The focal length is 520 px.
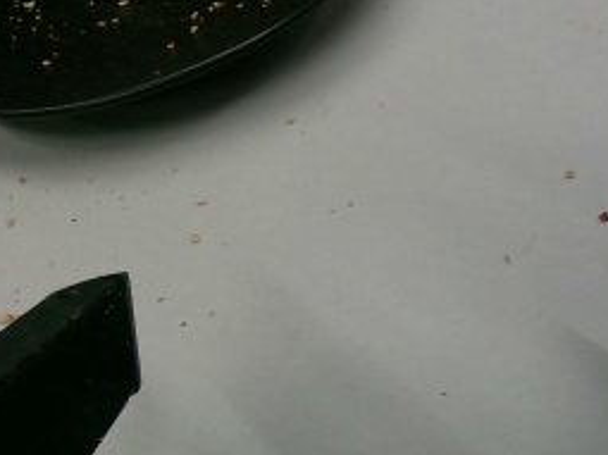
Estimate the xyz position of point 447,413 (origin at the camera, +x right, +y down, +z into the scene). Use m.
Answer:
(0.030, 0.039, 0.104)

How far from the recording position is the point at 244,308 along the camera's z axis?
13.1 cm

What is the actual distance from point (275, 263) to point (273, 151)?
4.2 centimetres

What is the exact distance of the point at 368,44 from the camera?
18.5 centimetres

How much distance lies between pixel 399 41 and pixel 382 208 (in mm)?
75

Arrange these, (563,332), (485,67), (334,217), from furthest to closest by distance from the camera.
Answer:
(485,67) → (334,217) → (563,332)

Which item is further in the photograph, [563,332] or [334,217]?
[334,217]

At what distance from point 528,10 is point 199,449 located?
171mm

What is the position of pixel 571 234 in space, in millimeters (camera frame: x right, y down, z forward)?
(65, 2, 122)

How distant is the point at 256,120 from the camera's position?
174 mm

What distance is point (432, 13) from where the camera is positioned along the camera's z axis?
18.8 centimetres

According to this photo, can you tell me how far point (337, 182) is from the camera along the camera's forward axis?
15.0 cm

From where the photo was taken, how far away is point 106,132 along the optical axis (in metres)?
0.189

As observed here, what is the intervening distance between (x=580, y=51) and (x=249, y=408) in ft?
0.475

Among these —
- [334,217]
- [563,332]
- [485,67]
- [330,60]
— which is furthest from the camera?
[330,60]

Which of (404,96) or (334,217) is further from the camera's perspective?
(404,96)

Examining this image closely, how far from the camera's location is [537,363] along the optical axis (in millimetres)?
106

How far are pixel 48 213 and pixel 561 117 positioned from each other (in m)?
0.159

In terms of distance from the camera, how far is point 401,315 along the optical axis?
0.120 m

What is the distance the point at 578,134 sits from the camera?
13.9 cm

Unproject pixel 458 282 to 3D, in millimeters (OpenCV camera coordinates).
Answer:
(37, 13, 122)

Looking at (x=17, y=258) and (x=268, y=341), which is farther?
(x=17, y=258)
